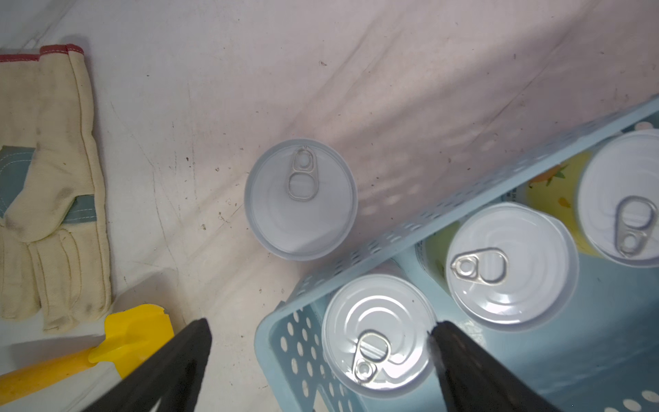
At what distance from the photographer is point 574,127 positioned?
0.19 m

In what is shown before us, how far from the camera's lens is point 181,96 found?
21.7 centimetres

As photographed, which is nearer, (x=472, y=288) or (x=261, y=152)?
(x=472, y=288)

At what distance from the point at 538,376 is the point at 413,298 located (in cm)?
16.5

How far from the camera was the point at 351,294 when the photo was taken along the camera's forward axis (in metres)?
0.15

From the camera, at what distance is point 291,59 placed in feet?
0.68

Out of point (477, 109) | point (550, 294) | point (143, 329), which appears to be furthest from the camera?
point (143, 329)

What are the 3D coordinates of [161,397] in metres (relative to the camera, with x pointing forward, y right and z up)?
(0.069, -0.048, -0.054)

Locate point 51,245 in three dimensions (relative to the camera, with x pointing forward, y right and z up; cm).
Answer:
(21.9, -25.8, -3.8)

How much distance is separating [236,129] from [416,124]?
0.534 ft

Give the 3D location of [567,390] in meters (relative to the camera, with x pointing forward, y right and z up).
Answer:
(0.198, 0.210, -0.150)

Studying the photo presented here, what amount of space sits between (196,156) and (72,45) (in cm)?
14.0

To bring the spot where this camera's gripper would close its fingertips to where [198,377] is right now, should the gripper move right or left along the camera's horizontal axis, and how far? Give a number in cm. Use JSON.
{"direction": "left", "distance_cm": 4.8}

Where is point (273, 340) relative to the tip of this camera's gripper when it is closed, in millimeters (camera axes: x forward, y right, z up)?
(41, -30, -25)

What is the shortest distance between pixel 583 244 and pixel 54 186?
41.1cm

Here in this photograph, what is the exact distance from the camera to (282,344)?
0.14 m

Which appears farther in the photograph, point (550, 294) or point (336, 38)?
point (336, 38)

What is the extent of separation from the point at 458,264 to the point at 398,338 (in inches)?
2.29

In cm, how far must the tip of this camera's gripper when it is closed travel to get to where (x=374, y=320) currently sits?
6.6

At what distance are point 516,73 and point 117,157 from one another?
0.37 m

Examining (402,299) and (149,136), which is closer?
(402,299)

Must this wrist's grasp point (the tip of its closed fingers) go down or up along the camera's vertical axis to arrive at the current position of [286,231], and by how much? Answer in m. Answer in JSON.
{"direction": "up", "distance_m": 0.033}

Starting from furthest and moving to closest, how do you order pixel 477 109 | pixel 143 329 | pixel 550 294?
pixel 143 329
pixel 477 109
pixel 550 294

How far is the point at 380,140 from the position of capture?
205 mm

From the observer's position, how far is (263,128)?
0.21 m

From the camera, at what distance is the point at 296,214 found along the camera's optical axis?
0.502 ft

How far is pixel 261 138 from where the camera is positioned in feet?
0.70
